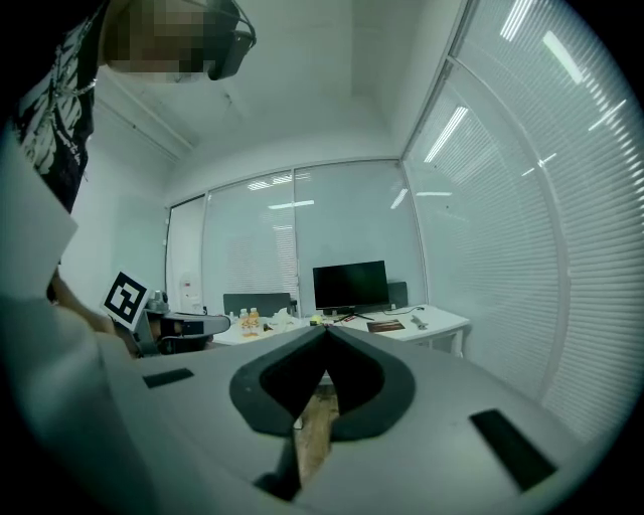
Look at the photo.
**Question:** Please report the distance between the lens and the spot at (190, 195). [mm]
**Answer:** approximately 1832 mm

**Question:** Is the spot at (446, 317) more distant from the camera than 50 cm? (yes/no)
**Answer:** yes

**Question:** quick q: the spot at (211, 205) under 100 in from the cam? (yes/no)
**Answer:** yes

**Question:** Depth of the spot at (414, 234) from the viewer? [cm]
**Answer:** approximately 142.7 cm

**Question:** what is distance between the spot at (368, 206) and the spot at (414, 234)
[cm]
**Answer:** approximately 55.4 cm

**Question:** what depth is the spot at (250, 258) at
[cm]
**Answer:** approximately 159.8 cm

